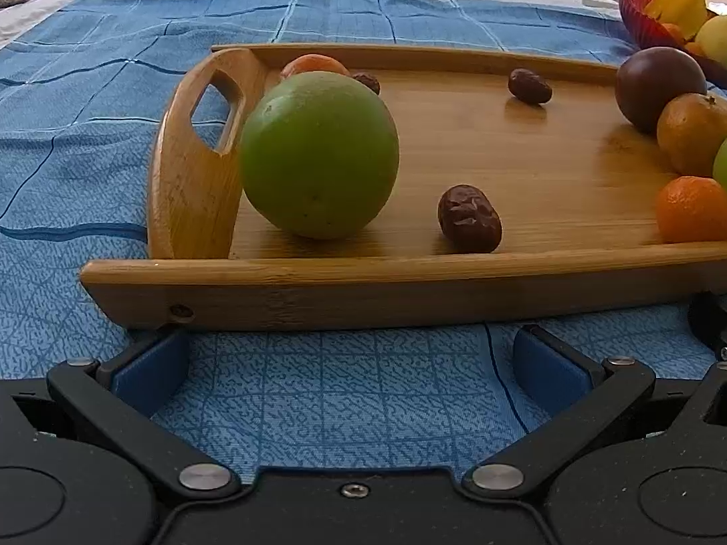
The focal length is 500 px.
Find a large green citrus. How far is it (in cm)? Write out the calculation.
Pixel: (320, 154)
Opposite edges: (270, 223), (369, 88)
Apparent size = √((369 - 270)² + (223 - 88)²) = 167 px
Physical size ≈ 5.8 cm
Distance = focal length × physical size / apparent size = 500 × 5.8 / 167 = 17.4 cm
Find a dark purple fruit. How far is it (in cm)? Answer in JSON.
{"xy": [660, 85], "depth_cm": 25.9}
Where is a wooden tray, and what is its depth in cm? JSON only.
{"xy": [463, 289], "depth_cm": 14.9}
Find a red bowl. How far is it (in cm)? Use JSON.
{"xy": [635, 7], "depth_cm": 53.8}
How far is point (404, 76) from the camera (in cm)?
35.0
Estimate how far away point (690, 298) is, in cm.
16.5
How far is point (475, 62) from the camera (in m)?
0.362
